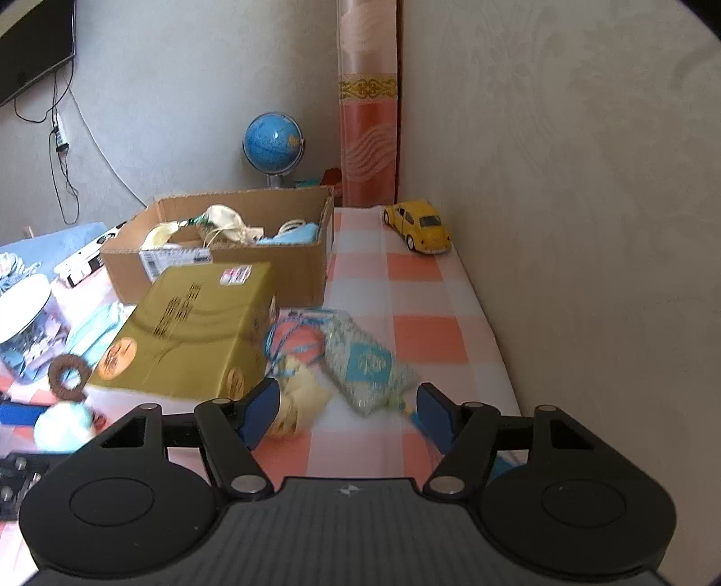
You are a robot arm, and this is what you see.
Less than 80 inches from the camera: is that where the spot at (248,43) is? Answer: yes
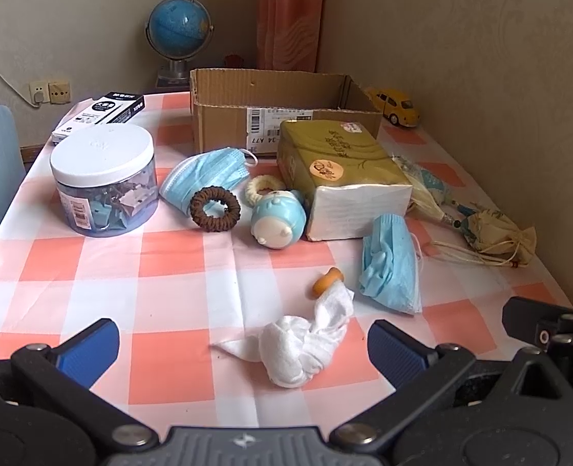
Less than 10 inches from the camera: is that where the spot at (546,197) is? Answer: no
